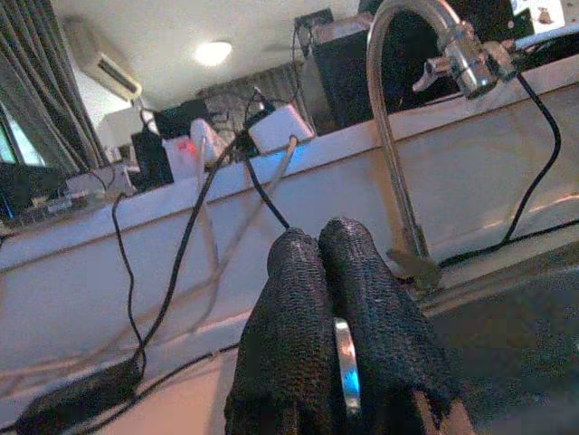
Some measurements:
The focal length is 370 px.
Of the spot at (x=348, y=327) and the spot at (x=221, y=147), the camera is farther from the spot at (x=221, y=147).
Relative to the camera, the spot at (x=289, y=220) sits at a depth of 489 mm.
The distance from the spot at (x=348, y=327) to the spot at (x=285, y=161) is 402 mm.
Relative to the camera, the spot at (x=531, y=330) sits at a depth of 443 mm.
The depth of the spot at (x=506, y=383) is 446 mm.
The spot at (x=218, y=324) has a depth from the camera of 500 mm.
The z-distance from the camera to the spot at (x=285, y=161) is 456 mm.
